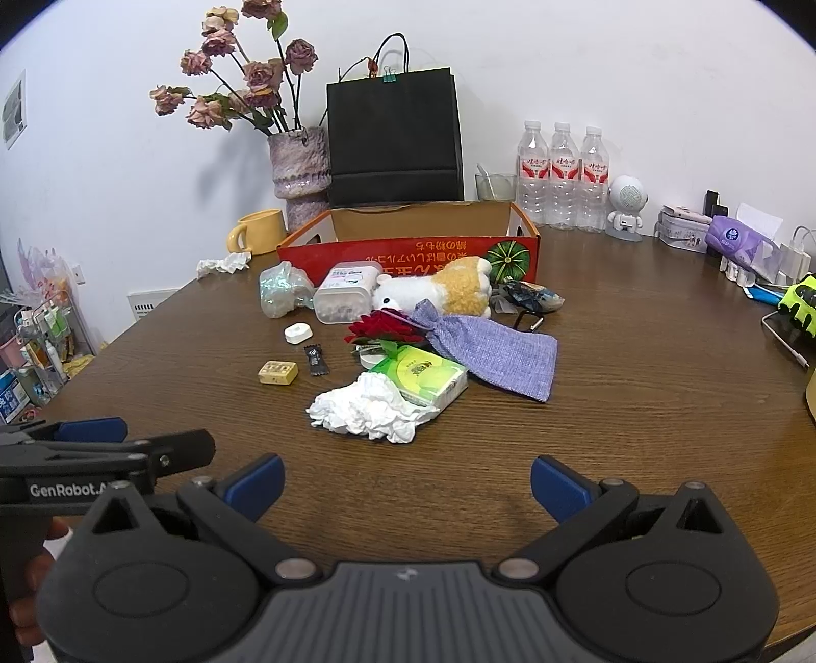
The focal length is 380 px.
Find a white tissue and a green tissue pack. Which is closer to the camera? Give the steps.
White tissue: pixel (372, 408), depth: about 25.6 cm
Green tissue pack: pixel (426, 378), depth: about 28.9 cm
Depths: 25.6 < 28.9
Closer: white tissue
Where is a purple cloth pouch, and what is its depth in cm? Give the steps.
Location: (505, 357)
Edges: (417, 326), (553, 371)
Size in the image = sqrt((553 - 417)^2 + (371 - 326)^2) = 143 px
Actual size: about 12.1 cm
Distance = focal length * actual size / size in the image = 380 * 12.1 / 143 = 32.2 cm
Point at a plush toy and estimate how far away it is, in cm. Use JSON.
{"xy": [460, 286], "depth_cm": 35.1}
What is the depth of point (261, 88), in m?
0.504
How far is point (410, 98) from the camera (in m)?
0.566
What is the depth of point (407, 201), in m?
0.681
